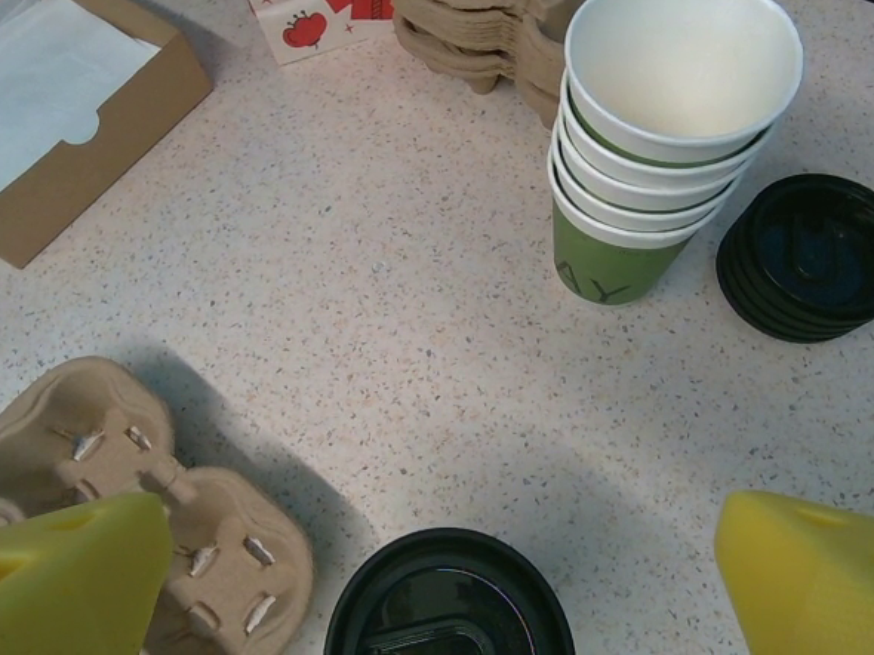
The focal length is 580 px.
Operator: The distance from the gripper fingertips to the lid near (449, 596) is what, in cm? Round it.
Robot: I'd put it at 13 centimetres.
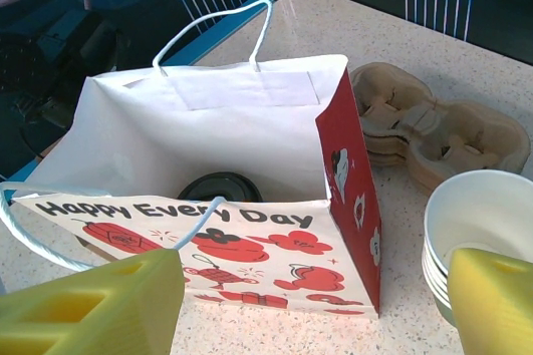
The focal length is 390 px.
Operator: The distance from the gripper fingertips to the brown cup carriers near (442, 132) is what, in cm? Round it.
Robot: I'd put it at 37 centimetres.
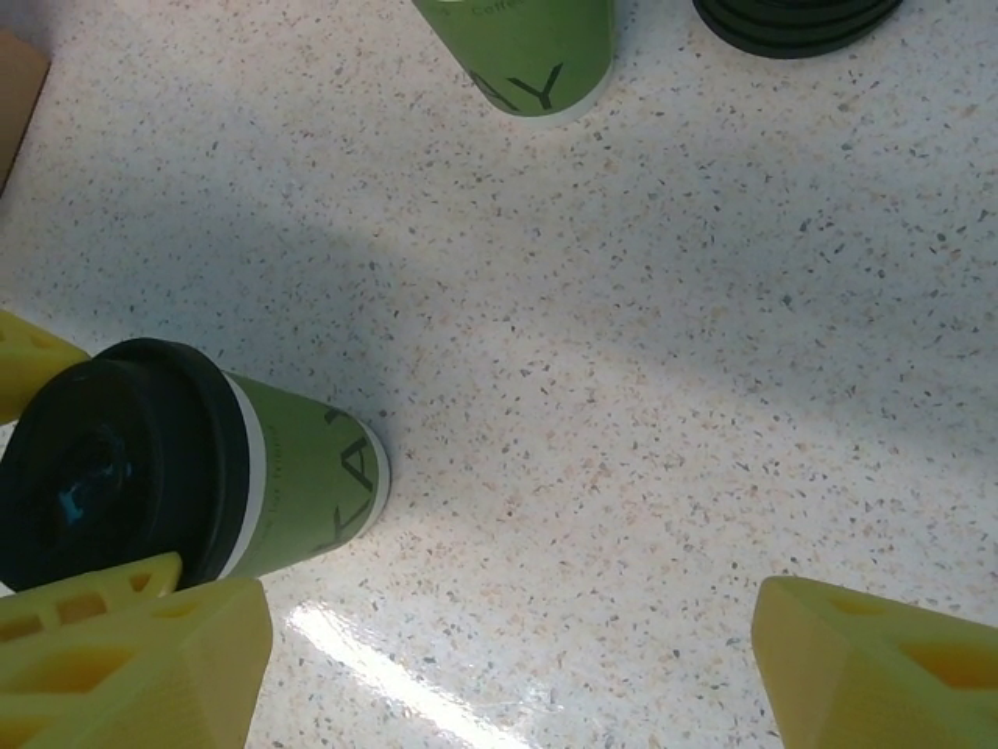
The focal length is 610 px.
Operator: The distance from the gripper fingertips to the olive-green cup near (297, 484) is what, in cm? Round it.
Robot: I'd put it at 13 centimetres.
